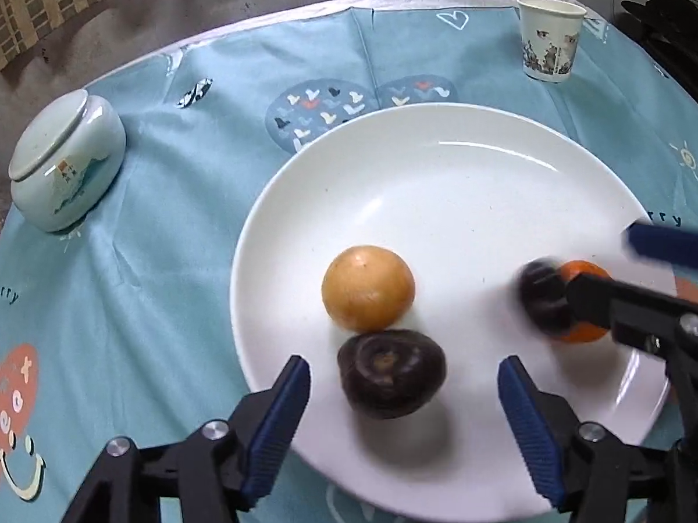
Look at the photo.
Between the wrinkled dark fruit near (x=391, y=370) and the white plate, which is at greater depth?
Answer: The white plate.
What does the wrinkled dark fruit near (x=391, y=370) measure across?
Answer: About 4.6 centimeters.
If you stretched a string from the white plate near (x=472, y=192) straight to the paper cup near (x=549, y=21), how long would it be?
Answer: About 20.4 centimeters.
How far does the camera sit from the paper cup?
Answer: About 25.5 centimeters.
